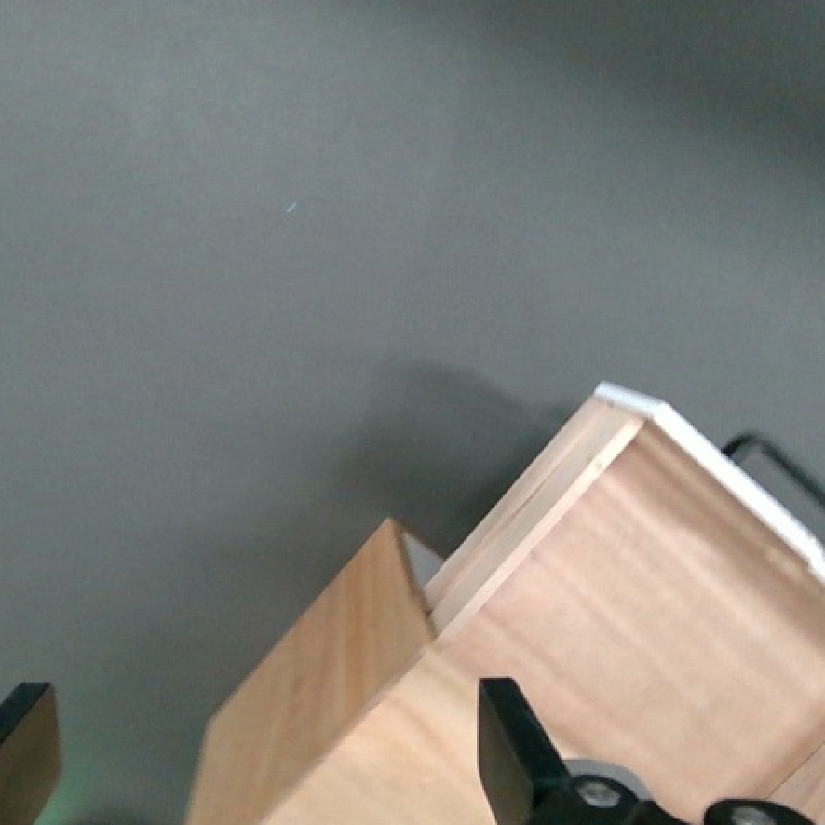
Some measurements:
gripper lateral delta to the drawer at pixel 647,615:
24.1 cm right
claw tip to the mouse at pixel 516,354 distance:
Not in view
